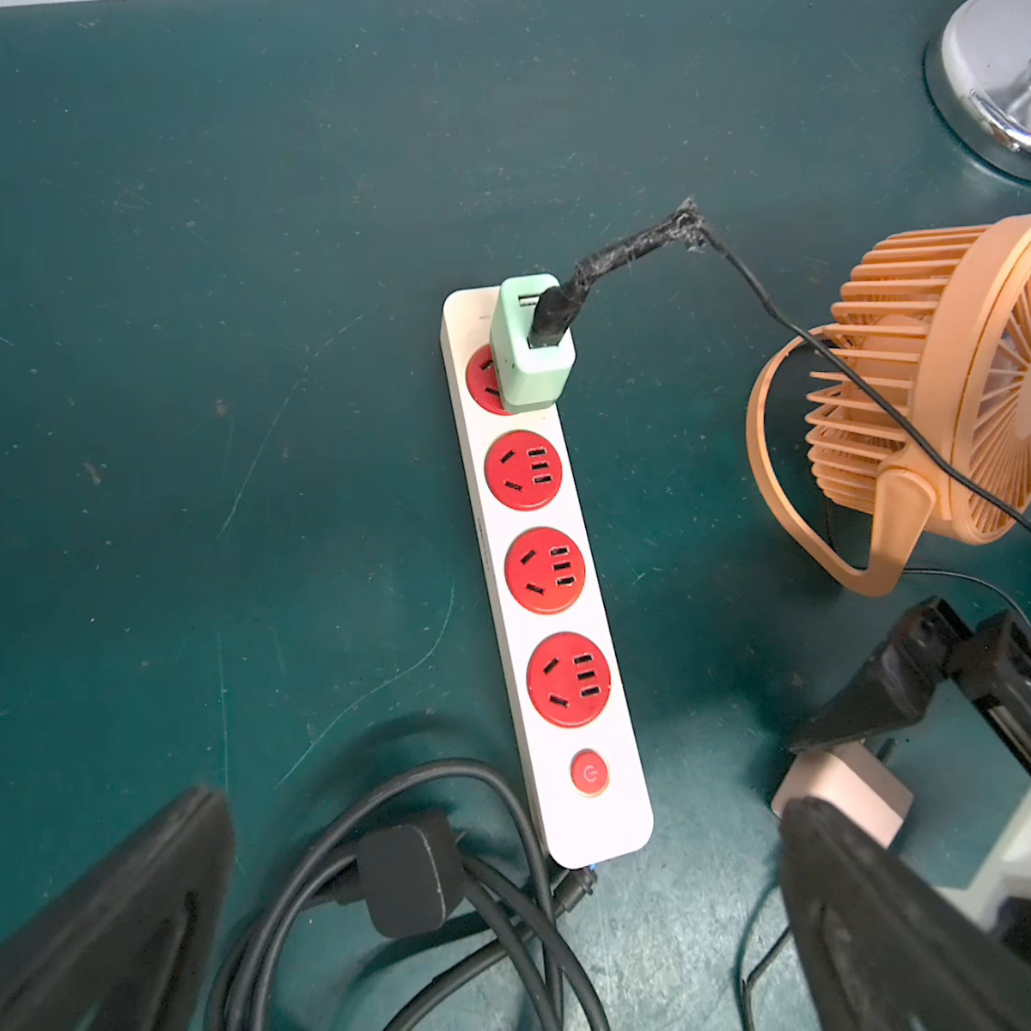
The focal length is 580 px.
If I'm looking through this camera, how far away is the cream power strip near (547,572) (meters)? 0.252 m
How much is the width of the cream power strip near (547,572) (meters)? 0.048 m
What's the distance to the green adapter near (526,356) from the camera position (meters)? 0.231 m
